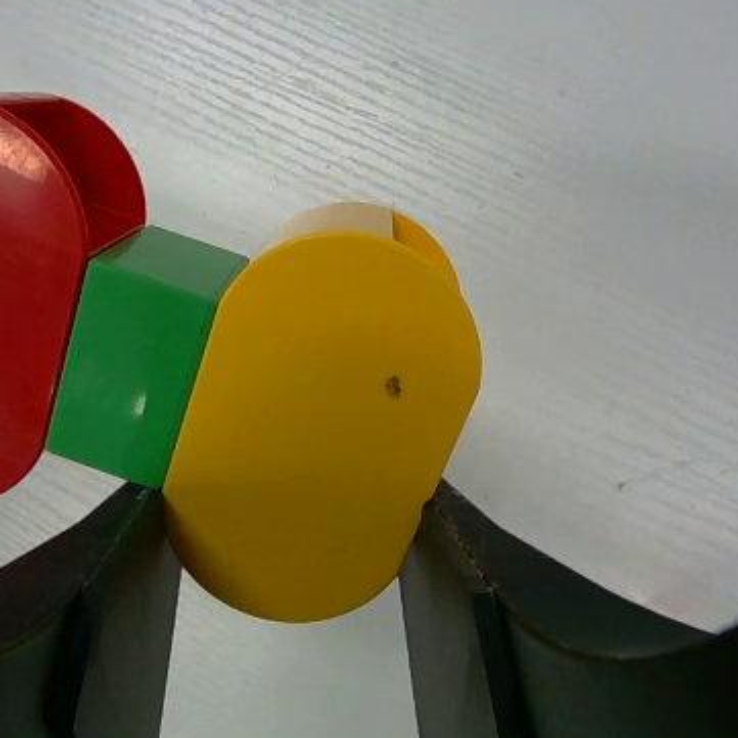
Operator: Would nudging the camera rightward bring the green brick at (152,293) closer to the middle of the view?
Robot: no
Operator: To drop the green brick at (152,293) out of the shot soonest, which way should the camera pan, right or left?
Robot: right
